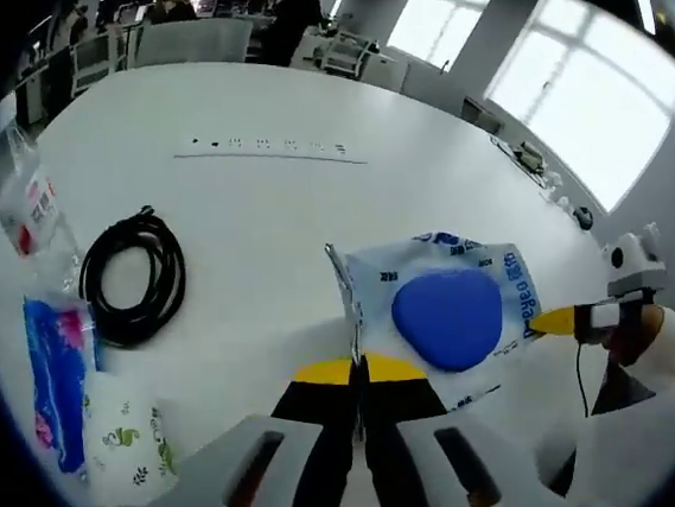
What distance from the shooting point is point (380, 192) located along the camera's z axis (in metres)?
0.337

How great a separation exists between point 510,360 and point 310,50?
3.253 meters

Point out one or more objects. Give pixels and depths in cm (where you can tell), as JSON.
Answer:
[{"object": "patterned paper cup", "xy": [127, 443]}, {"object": "socket strip", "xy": [269, 149], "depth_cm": 32.4}, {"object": "blue tissue pack", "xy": [56, 395]}, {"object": "red label", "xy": [25, 242]}, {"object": "white table", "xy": [281, 211], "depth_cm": 25.8}, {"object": "coiled black cable", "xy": [133, 277]}]

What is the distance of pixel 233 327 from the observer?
0.562ft

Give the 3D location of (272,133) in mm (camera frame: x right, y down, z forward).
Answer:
(-106, -186, 353)

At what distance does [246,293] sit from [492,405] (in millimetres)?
257

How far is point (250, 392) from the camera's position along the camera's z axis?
14.7 cm

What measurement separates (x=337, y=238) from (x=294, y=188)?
0.278ft

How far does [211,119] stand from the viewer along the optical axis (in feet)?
1.101

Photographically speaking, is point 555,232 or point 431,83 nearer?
point 555,232

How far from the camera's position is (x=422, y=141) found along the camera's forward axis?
1.778 feet

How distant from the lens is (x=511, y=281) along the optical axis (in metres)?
0.189

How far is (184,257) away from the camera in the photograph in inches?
7.51

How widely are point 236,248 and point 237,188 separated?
85 millimetres

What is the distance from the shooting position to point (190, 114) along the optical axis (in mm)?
330

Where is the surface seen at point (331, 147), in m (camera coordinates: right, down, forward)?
(-0.012, -0.167, 0.375)

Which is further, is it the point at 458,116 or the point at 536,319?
the point at 458,116

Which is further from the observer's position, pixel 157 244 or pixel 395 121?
pixel 395 121
